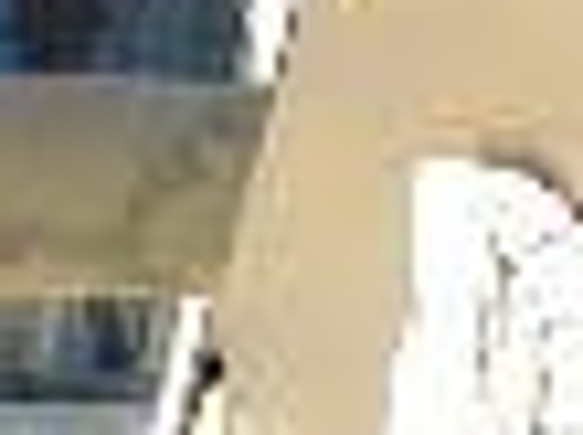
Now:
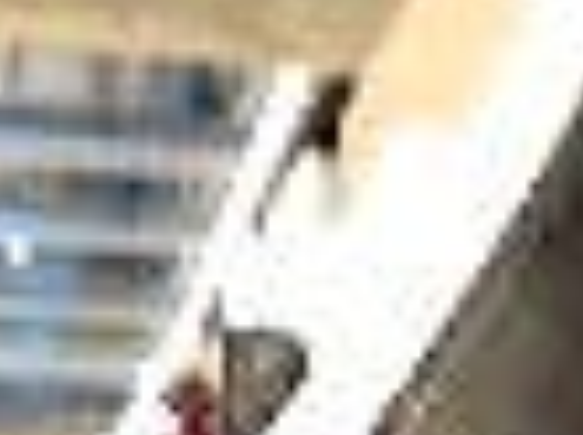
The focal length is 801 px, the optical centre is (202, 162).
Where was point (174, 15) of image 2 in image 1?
[63, 253]
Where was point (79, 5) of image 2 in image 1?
out of view
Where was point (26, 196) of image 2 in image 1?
out of view
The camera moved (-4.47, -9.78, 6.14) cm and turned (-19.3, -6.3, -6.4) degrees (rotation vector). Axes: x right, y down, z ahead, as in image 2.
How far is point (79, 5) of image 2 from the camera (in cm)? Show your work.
In image 1: out of view, so can't triangulate
Estimated depth: about 178.2 cm
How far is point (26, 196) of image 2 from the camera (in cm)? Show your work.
In image 1: out of view, so can't triangulate
Estimated depth: about 435.6 cm
